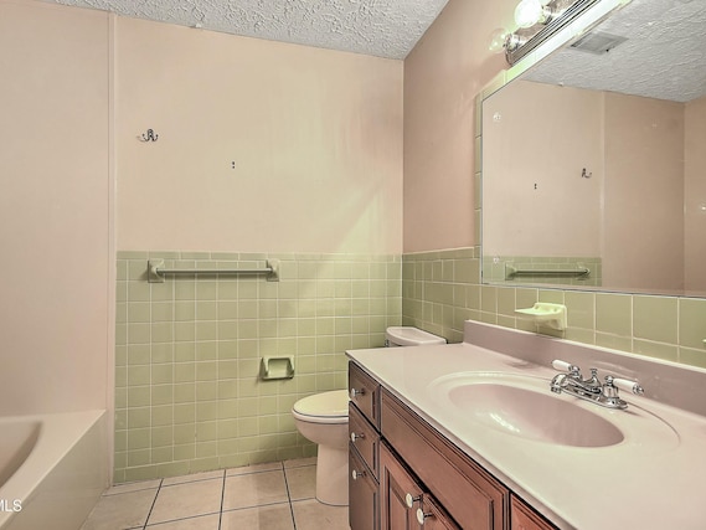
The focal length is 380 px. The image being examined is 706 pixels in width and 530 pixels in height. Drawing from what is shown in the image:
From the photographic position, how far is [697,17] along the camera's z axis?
87 cm

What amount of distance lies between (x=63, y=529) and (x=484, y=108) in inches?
92.0

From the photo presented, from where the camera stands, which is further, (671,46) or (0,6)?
(0,6)

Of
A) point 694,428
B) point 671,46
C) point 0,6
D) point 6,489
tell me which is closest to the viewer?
point 694,428

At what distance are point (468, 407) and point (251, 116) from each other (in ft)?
6.03

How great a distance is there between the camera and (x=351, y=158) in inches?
88.8

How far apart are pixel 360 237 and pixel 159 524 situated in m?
1.68

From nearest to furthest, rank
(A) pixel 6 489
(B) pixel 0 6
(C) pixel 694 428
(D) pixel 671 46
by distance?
1. (C) pixel 694 428
2. (D) pixel 671 46
3. (A) pixel 6 489
4. (B) pixel 0 6

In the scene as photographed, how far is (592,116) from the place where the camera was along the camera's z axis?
1.12 metres

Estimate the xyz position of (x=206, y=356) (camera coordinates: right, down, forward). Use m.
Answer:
(-0.79, 0.49, 2.04)

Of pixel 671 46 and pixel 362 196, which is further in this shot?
pixel 362 196

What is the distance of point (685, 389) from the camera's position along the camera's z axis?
0.82 m

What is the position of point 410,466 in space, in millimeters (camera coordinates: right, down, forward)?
(143, 503, 948)

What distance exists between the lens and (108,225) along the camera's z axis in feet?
6.30

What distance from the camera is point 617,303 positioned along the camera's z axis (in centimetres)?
102

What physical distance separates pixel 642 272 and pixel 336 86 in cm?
185

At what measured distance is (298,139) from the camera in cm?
217

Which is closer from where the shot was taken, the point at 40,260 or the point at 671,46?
the point at 671,46

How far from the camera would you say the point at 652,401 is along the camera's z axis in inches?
34.4

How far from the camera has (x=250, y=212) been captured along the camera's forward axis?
6.89ft

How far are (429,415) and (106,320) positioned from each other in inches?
70.9

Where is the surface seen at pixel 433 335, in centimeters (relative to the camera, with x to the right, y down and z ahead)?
(40, 35, 189)

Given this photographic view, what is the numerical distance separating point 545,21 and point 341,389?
6.42ft
